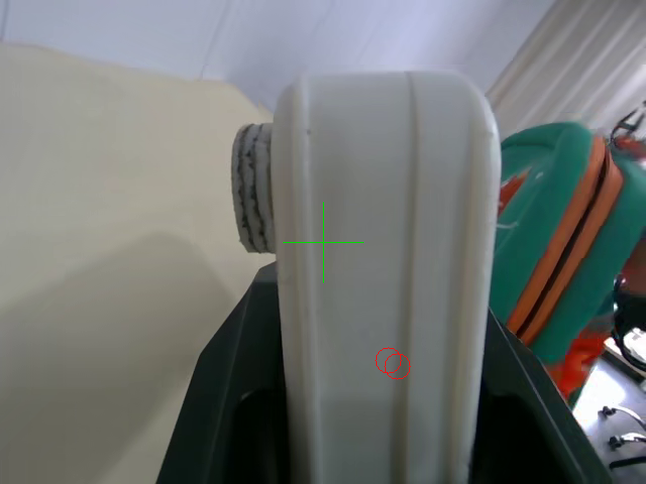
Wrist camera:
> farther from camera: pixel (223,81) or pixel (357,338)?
pixel (223,81)
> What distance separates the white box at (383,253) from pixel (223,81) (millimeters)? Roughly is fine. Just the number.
741
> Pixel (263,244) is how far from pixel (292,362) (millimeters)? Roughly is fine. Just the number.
20
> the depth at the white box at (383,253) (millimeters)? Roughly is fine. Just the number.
58
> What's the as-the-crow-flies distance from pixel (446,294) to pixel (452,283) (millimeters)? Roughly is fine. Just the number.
2
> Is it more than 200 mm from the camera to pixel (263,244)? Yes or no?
No.
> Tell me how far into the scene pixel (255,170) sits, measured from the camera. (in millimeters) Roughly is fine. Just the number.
65
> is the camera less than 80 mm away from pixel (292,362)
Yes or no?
Yes.
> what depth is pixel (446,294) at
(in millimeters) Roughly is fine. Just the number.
58
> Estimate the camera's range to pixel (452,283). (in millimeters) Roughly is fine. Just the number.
58
